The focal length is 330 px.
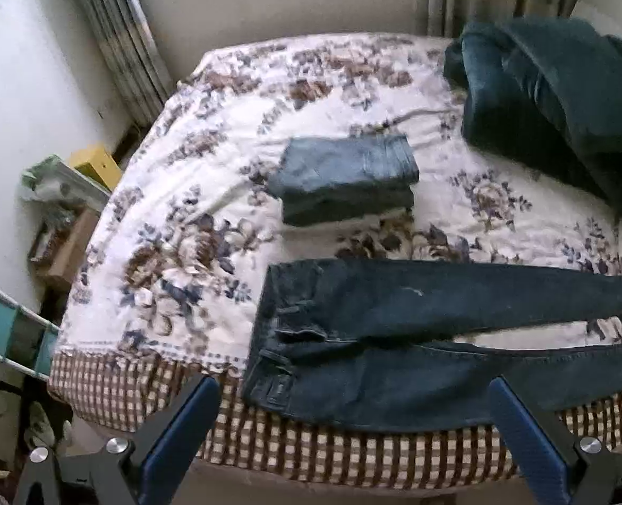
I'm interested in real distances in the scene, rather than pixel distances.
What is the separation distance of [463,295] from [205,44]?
7.290ft

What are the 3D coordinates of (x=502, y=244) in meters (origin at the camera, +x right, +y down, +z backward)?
(0.445, -0.025, -0.671)

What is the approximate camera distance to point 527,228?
68.9 centimetres

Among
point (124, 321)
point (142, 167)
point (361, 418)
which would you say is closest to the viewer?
point (361, 418)

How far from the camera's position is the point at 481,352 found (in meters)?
0.548

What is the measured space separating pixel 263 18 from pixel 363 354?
2.030 metres

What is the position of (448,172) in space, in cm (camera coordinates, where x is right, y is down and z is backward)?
(36.1, -21.9, -80.1)

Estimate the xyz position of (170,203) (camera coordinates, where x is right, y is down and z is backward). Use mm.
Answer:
(-417, -147, -895)

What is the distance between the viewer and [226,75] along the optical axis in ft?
4.189

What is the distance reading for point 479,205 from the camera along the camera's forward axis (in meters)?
0.738

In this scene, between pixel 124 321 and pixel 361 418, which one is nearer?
pixel 361 418

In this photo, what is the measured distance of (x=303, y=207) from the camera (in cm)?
69.3

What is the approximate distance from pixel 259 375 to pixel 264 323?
0.110 m

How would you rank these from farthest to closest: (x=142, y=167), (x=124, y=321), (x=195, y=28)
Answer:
(x=195, y=28)
(x=142, y=167)
(x=124, y=321)

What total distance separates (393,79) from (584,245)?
2.818 feet

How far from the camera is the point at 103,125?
2059mm

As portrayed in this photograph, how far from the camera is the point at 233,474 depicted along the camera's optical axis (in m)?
0.518

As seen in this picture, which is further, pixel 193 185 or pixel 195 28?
pixel 195 28

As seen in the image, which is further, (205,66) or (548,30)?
(205,66)

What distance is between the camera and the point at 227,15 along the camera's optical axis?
64.78 inches

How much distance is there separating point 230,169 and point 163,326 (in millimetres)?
475

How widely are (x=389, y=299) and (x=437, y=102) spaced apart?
0.742m

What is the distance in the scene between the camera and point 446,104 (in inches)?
37.55
